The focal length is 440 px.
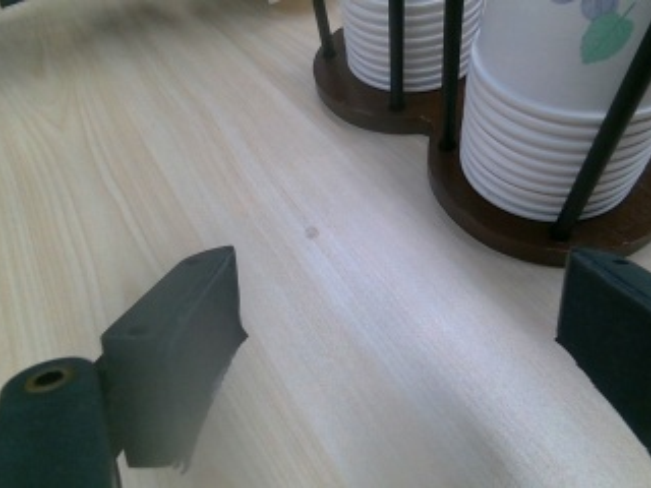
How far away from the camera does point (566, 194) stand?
0.499 feet

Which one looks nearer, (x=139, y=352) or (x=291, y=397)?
(x=139, y=352)

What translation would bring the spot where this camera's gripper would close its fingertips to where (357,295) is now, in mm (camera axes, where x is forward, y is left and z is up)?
(66, 5, -14)

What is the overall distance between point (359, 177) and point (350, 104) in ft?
0.14

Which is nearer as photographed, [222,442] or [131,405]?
[131,405]

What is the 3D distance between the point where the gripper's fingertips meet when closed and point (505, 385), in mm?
70

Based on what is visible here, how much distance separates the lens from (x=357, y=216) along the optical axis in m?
0.20

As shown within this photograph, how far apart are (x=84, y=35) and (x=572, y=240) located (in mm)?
365

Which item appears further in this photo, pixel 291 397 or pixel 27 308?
pixel 27 308

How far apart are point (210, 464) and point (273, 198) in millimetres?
117

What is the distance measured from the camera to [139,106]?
10.93 inches

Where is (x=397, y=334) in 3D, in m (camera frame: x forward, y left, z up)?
(0.165, -0.027, -0.034)

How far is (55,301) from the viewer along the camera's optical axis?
200 millimetres

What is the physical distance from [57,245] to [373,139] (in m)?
0.16

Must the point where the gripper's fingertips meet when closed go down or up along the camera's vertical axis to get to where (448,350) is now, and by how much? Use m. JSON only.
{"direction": "down", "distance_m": 0.032}

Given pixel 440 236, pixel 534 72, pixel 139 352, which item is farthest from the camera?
pixel 440 236

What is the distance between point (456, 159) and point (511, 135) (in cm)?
4.7

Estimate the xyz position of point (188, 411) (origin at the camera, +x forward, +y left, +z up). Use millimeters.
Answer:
(73, 22, -27)

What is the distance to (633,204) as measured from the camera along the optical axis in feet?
0.54

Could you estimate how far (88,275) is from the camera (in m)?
0.21

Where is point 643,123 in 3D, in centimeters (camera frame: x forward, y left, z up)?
(12.8, -9.8, 3.7)

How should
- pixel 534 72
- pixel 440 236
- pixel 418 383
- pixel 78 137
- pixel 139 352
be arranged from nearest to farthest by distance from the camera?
pixel 139 352 < pixel 534 72 < pixel 418 383 < pixel 440 236 < pixel 78 137

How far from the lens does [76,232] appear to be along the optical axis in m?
0.22

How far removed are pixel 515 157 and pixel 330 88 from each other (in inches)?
4.80

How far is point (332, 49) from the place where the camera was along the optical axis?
0.832ft

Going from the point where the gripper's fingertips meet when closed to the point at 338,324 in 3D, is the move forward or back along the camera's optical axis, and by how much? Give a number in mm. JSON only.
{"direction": "forward", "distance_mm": 60}

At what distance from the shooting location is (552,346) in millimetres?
151
